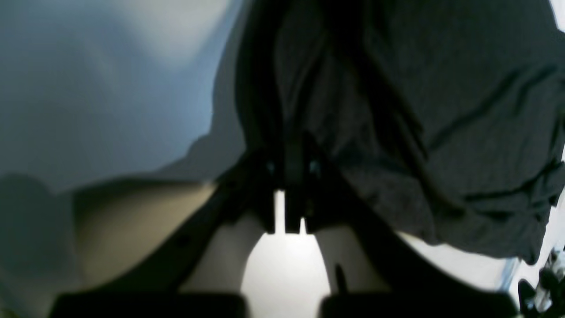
[request] What distance is there between pixel (56, 181) and pixel (205, 38), in metres?
[reply] About 0.070 metres.
[request] Can you tell how far pixel (205, 38) is from the camera, in metres?
[reply] About 0.090 metres.
[request] Give the depth of pixel (56, 181) relative to the camera. I need it in metres.
[reply] About 0.076 metres.
[request] What's the camera's distance to pixel (165, 54), in metres?
[reply] About 0.083 metres.
[request] how far away is pixel (113, 126) from the camera in this shot
I need it in metres.
[reply] About 0.079 metres.
